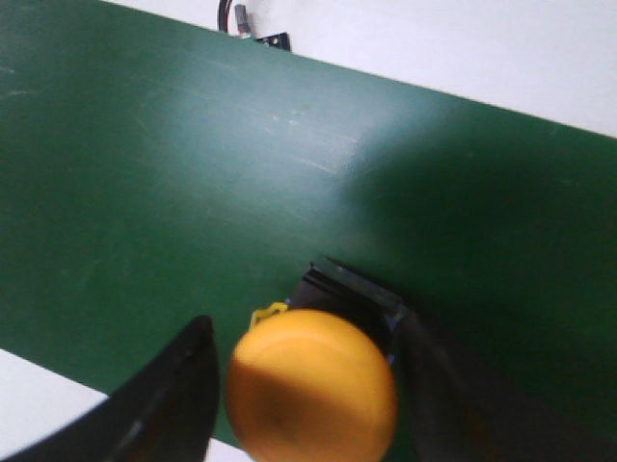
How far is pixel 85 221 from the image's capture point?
0.191 metres

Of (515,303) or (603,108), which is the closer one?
(515,303)

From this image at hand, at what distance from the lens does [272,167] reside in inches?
6.86

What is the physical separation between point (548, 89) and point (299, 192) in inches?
5.25

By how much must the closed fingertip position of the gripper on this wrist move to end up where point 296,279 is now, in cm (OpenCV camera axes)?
(-0.6, -1.0, 5.9)

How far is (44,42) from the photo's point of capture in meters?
0.190

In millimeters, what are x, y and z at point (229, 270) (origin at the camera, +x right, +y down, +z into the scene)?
(-29, 19, 180)

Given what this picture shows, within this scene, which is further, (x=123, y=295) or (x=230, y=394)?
(x=123, y=295)

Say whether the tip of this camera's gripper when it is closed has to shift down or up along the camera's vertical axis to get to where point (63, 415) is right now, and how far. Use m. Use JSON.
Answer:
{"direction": "down", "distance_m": 0.084}

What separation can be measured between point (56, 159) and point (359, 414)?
0.524 ft

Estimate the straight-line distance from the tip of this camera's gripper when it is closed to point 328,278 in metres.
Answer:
0.053

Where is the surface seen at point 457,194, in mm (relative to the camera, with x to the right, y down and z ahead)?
(52, -8, 162)

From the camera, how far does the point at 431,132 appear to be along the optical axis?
16.2 cm

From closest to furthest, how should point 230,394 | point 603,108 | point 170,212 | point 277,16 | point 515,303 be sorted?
1. point 230,394
2. point 515,303
3. point 170,212
4. point 603,108
5. point 277,16

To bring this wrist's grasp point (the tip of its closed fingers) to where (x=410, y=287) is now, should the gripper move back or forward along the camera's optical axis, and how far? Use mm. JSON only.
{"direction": "forward", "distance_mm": 51}

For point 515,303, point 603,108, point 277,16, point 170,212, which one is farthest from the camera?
point 277,16

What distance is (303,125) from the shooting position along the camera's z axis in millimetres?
171

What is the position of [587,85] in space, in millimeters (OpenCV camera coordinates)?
(128, -61, 217)

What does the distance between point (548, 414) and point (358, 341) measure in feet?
0.136

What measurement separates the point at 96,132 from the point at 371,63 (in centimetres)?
13.1

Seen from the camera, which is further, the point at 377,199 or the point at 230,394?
the point at 377,199

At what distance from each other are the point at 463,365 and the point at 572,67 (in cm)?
18.8

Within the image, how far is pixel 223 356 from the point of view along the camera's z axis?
18.3 centimetres

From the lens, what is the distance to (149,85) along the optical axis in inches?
7.15

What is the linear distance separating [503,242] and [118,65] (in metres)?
0.155

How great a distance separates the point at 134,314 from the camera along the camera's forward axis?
190mm

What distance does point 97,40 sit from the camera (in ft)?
0.605
